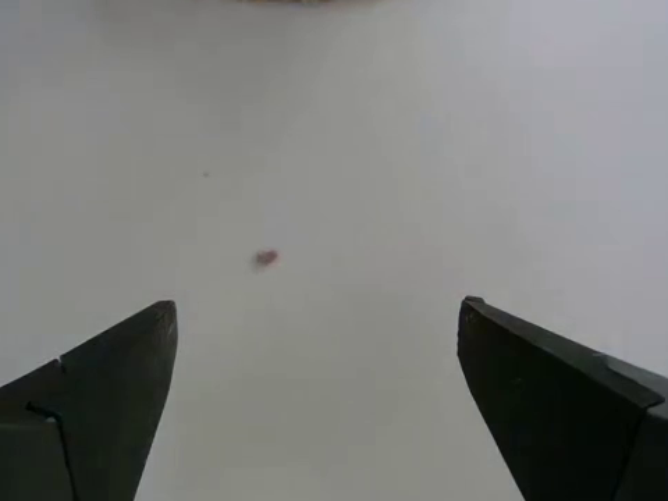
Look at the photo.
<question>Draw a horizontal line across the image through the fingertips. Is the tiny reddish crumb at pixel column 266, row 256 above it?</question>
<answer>yes</answer>
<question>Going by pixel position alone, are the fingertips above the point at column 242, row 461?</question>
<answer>yes</answer>
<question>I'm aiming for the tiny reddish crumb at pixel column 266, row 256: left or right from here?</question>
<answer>left</answer>
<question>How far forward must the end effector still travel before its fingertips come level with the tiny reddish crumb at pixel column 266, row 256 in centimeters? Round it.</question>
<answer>11 centimetres</answer>
